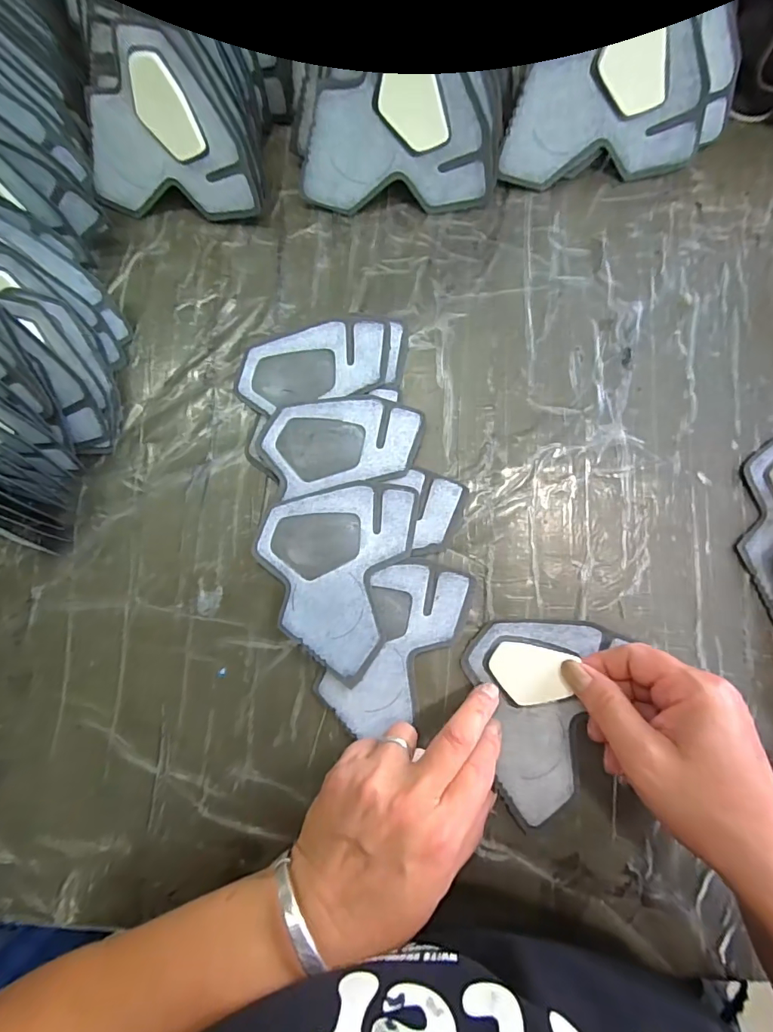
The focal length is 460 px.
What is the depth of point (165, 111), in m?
0.30
